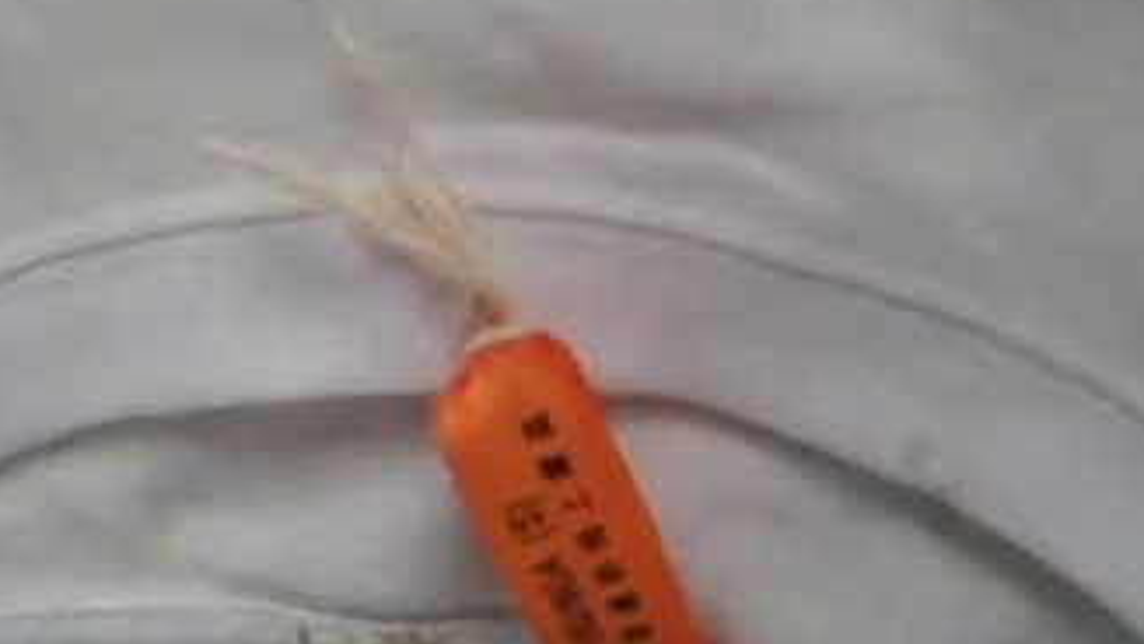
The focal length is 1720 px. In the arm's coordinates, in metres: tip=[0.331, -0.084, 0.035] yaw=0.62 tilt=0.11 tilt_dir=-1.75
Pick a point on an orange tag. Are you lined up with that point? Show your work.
Orange tag: at (578, 505)
Going straight down, the gripper lands at: (654, 226)
Error right in the image ≈ -0.006 m
Error up in the image ≈ -0.022 m
Image right, in the arm's axes = (cos(yaw), sin(yaw)) = (cos(0.62), sin(0.62)) = (0.814, 0.581)
Image up, in the arm's axes = (-sin(yaw), cos(yaw)) = (-0.581, 0.814)
Move = error right × image right + error up × image up = -0.006 × (0.814, 0.581) + (-0.022) × (-0.581, 0.814) = (0.008, -0.021) m
Goal = tip + move = (0.331, -0.084) + (0.008, -0.021) = (0.339, -0.105) m
Distance to move = √(0.008² + (-0.021)²) = 0.022 m
Lined up (within 0.02 m)? 0.022 ≥ 0.02, so no
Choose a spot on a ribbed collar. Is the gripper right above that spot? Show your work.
Ribbed collar: at (187, 320)
Going straight down, the gripper lands at: (654, 226)
Error right in the image ≈ -0.046 m
Error up in the image ≈ -0.013 m
Image right, in the arm's axes = (cos(yaw), sin(yaw)) = (cos(0.62), sin(0.62)) = (0.814, 0.581)
Image up, in the arm's axes = (-sin(yaw), cos(yaw)) = (-0.581, 0.814)
Move = error right × image right + error up × image up = -0.046 × (0.814, 0.581) + (-0.013) × (-0.581, 0.814) = (-0.030, -0.037) m
Goal = tip + move = (0.331, -0.084) + (-0.030, -0.037) = (0.301, -0.121) m
Distance to move = √((-0.030)² + (-0.037)²) = 0.048 m
Lined up (within 0.02 m)? 0.048 ≥ 0.02, so no
